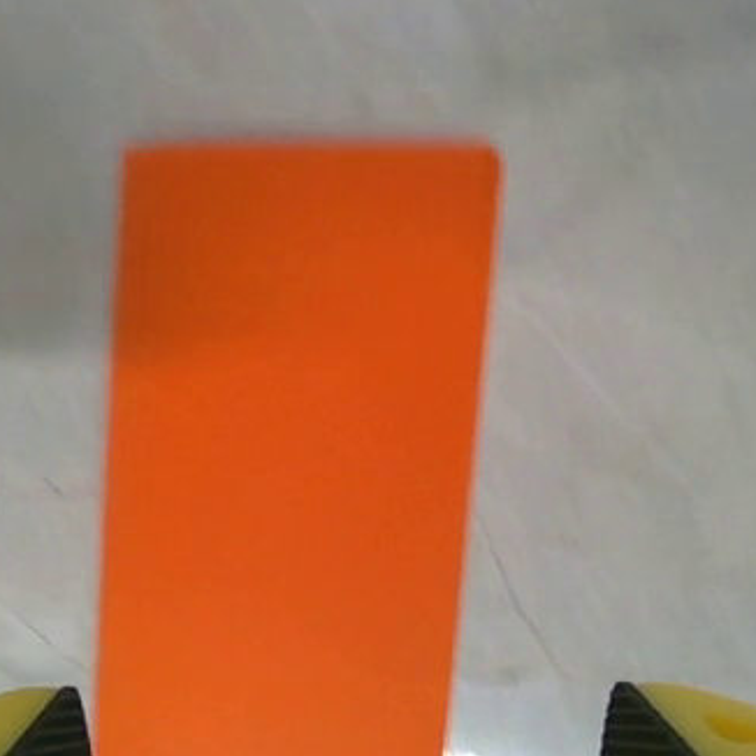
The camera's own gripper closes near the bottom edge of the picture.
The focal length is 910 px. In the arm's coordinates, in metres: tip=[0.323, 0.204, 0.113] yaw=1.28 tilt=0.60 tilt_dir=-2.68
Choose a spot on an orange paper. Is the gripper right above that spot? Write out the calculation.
Orange paper: pixel (302, 297)
Where the gripper would land: (554, 544)
Error right in the picture ≈ -0.056 m
Error up in the picture ≈ 0.052 m
Picture right, in the arm's axes = (cos(yaw), sin(yaw)) = (cos(1.28), sin(1.28)) = (0.287, 0.958)
Picture up, in the arm's axes = (-sin(yaw), cos(yaw)) = (-0.958, 0.287)
Move = error right × picture right + error up × picture up = -0.056 × (0.287, 0.958) + 0.052 × (-0.958, 0.287) = (-0.066, -0.039) m
New position = tip + move = (0.323, 0.204) + (-0.066, -0.039) = (0.257, 0.165) m
Length of the move = √((-0.066)² + (-0.039)²) = 0.077 m
Lined up (within 0.02 m)? 0.077 ≥ 0.02, so no
